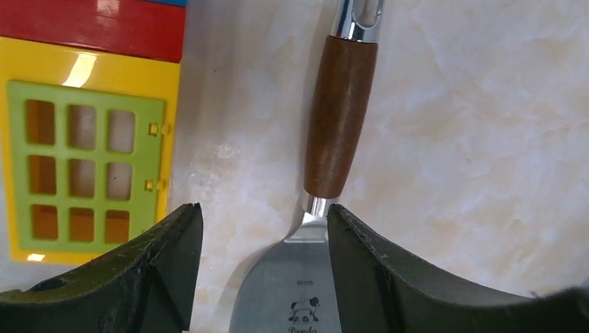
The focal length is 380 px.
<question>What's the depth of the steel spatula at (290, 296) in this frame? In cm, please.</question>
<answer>It's about 22.4cm away.</answer>
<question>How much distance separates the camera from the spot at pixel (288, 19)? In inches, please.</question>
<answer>6.7in from the camera.</answer>
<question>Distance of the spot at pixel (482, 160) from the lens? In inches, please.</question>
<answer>Looks like 9.0in.</answer>
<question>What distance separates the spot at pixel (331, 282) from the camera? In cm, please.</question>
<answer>Approximately 23.0cm.</answer>
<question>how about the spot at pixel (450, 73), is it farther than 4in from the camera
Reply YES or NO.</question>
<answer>YES</answer>
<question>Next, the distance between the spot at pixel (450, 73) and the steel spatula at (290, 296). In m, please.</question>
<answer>Somewhere around 0.153m.</answer>
